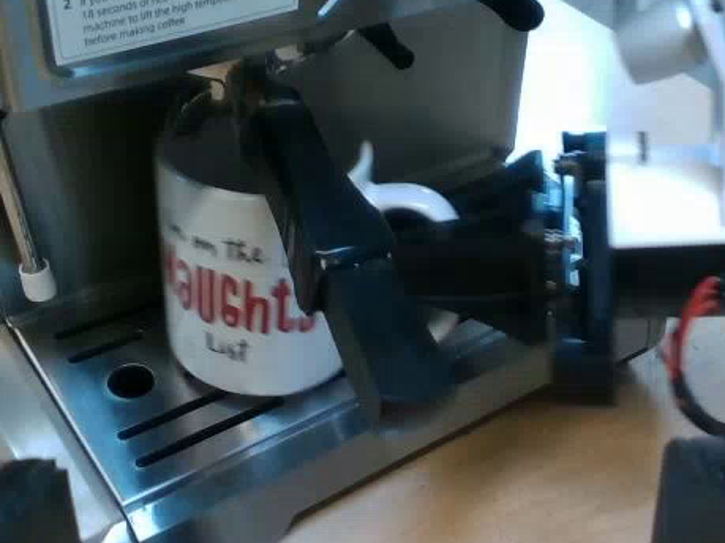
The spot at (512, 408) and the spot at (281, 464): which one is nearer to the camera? the spot at (281, 464)
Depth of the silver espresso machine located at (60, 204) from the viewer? 38 cm
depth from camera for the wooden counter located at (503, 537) 42 cm
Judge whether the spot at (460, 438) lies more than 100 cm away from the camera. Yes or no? no
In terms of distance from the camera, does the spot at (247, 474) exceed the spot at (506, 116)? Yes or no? no
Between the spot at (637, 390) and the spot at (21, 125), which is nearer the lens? the spot at (21, 125)
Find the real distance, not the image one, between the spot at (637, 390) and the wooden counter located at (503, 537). 12 cm
